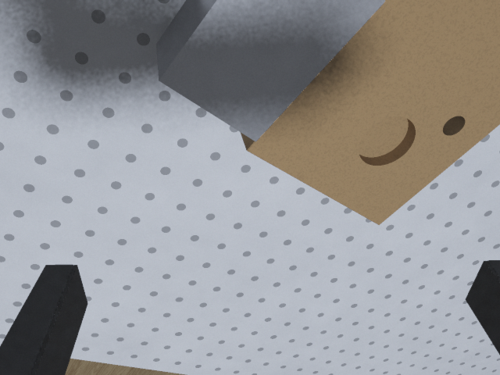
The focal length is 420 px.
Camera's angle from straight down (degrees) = 41
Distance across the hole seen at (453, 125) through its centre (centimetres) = 1.4
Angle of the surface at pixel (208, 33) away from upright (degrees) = 90
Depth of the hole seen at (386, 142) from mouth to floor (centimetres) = 0.9
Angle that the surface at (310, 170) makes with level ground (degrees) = 0
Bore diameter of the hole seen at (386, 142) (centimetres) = 3.6
